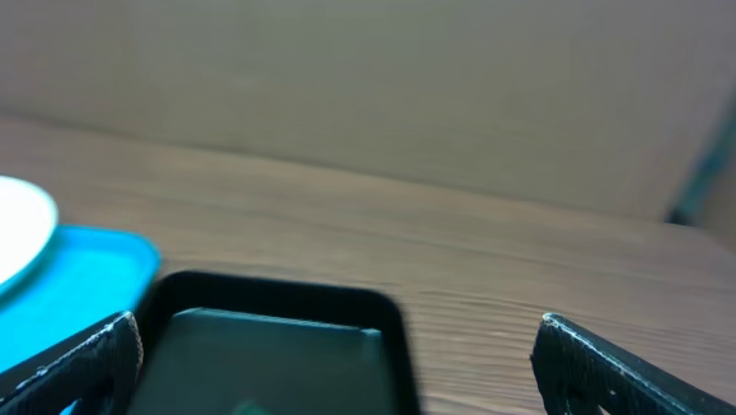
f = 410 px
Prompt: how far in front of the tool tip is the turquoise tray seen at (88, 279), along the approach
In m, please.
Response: 0.210m.

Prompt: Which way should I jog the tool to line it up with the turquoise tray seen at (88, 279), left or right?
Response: Left.

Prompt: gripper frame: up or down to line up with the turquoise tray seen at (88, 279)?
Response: Down.

